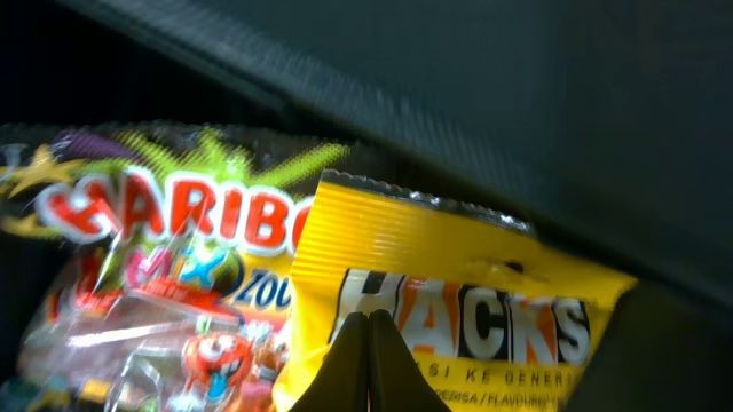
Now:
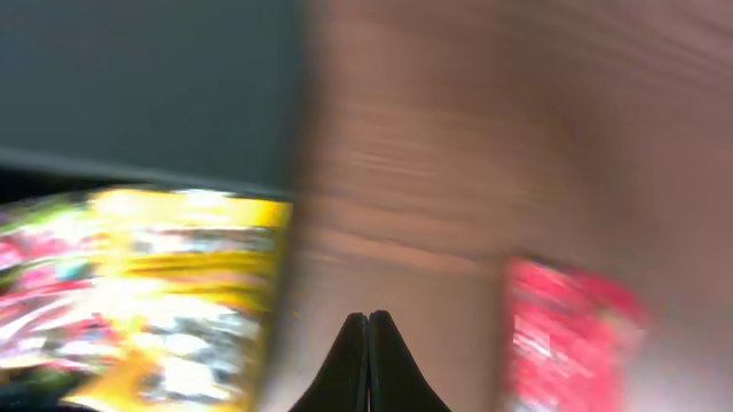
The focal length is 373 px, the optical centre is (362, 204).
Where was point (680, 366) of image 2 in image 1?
out of view
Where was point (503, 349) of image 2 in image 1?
out of view
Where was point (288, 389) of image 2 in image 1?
out of view
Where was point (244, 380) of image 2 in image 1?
out of view
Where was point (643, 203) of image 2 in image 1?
out of view
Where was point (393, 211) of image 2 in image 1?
out of view
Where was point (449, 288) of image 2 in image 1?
out of view
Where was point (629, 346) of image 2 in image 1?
out of view
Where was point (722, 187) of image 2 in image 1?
out of view
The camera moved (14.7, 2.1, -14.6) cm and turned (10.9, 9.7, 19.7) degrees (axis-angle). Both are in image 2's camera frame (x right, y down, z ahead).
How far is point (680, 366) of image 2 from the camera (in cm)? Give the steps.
In image 1: out of view, so can't triangulate
Depth ≈ 35.1 cm
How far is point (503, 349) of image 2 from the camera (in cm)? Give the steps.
In image 1: out of view, so can't triangulate
Depth ≈ 32.4 cm
